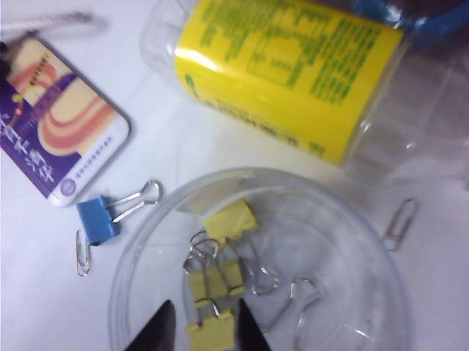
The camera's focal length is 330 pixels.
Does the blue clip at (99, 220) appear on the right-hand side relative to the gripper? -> No.
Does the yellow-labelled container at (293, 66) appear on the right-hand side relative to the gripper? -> Yes.
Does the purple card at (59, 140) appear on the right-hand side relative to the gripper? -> No.
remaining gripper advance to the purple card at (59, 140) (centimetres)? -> About 12.8 cm.
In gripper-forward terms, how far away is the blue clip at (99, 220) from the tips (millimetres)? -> About 86 mm.
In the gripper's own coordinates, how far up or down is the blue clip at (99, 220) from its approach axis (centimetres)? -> Down: 4.1 cm.
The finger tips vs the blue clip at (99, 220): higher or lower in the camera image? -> Lower.
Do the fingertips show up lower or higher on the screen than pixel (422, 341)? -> Higher.
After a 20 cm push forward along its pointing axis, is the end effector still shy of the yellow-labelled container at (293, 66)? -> No.
